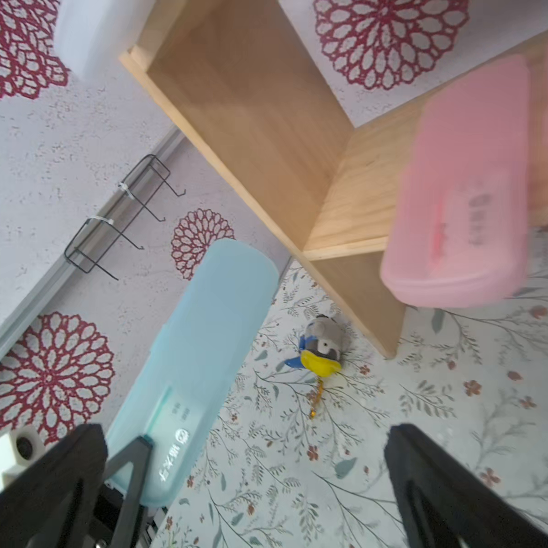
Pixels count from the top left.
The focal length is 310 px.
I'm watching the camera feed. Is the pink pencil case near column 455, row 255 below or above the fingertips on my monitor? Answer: above
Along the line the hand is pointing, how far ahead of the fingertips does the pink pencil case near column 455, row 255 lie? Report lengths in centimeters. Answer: 9.8
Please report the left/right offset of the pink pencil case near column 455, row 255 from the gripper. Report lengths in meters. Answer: right: 0.119
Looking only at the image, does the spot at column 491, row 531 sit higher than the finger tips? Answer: no
